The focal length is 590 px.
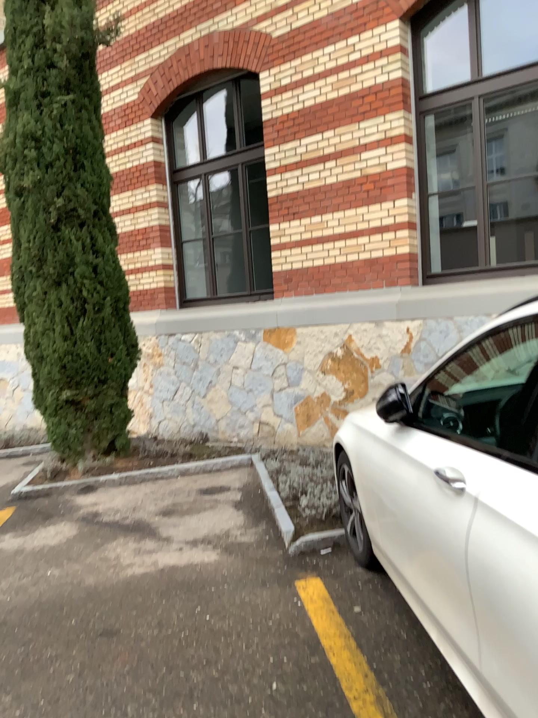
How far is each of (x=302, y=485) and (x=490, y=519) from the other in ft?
9.57

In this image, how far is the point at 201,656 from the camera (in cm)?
263

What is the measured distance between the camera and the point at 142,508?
4.88 meters

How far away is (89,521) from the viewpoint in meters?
4.63

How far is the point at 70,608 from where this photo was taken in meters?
3.21

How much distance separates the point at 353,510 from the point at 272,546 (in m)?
0.82

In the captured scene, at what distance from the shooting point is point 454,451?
1907 millimetres

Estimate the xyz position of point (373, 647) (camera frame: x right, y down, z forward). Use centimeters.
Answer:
(45, 128, 256)

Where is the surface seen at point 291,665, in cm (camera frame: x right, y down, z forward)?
(10, 132, 251)

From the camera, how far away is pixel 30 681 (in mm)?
2559

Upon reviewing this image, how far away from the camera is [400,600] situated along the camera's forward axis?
9.43 feet

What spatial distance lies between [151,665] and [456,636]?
1.42 meters

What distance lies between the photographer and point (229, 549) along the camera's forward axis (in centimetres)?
384

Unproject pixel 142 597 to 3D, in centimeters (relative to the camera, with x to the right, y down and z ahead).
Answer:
(-69, 135, 326)

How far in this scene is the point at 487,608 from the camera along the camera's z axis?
4.98 ft
